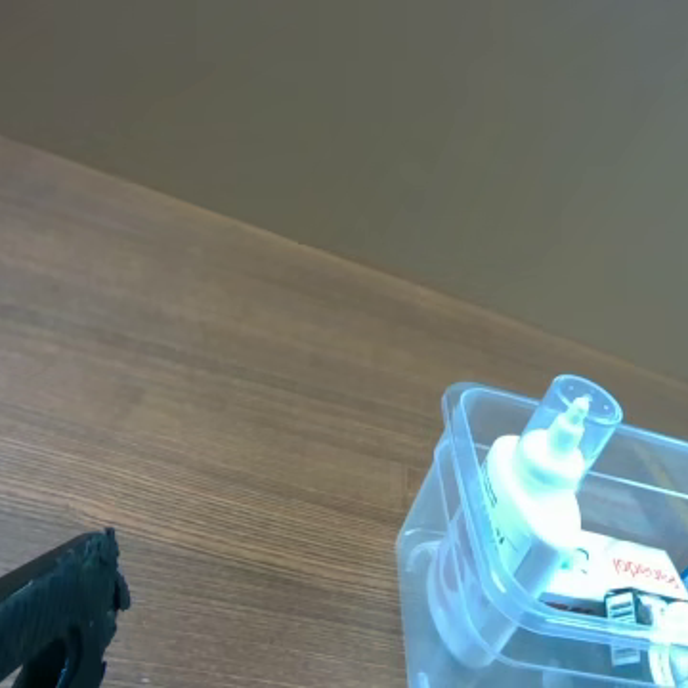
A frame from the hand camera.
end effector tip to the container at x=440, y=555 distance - 18.1 centimeters
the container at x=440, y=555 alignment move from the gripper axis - right: 0.9 centimeters, then down: 12.7 centimeters
